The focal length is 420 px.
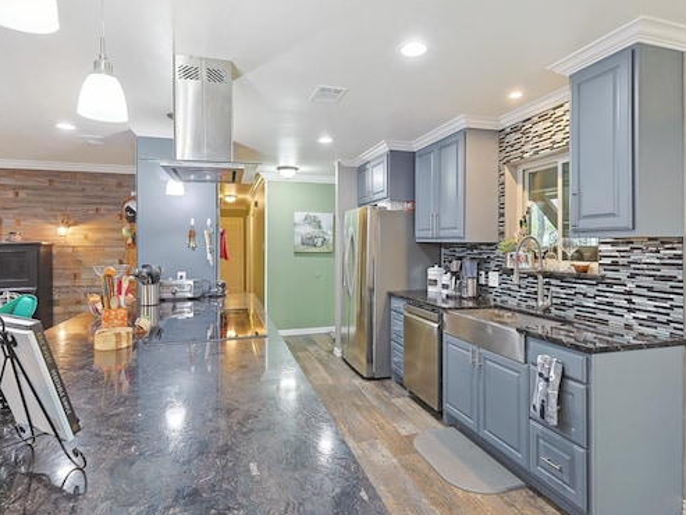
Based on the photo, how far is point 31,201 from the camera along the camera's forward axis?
529cm

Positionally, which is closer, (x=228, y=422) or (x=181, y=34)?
(x=228, y=422)

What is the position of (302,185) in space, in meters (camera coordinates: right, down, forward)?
(-0.59, -1.06, 6.19)

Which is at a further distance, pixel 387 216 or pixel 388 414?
pixel 387 216

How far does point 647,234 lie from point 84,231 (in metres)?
5.91

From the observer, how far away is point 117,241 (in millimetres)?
5577

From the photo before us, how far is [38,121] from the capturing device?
355cm

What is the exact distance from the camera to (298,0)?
1.73 metres

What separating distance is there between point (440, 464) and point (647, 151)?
2.07 metres

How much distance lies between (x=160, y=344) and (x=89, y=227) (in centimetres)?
433

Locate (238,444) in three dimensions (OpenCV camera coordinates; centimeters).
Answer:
(-25, 44, 101)

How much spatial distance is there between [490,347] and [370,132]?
219cm

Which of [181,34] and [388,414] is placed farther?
[388,414]

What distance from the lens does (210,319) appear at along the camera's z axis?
262cm

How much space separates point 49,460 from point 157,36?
75.4 inches

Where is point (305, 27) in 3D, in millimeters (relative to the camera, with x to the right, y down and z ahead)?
(-175, -1074, 1947)

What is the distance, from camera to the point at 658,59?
77.4 inches

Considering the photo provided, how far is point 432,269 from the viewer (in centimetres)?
397

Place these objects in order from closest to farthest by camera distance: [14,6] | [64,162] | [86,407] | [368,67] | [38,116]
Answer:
[14,6]
[86,407]
[368,67]
[38,116]
[64,162]

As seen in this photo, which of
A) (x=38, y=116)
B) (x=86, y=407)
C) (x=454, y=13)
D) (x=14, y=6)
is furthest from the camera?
(x=38, y=116)

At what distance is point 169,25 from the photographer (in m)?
1.95

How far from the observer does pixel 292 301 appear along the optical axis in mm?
6203

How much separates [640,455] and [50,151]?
18.8 ft
